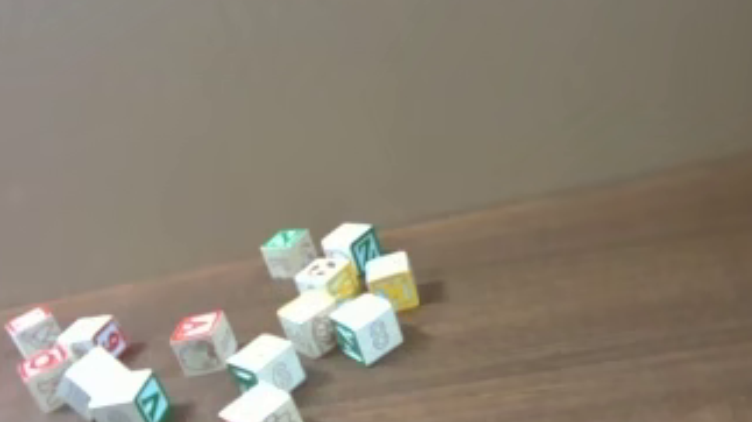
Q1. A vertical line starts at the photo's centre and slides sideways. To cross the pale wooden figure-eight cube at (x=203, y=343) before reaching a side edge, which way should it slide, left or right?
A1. Left.

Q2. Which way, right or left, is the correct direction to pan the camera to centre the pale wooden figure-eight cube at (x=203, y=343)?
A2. Left.

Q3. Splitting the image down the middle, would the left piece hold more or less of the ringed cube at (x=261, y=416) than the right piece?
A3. More.

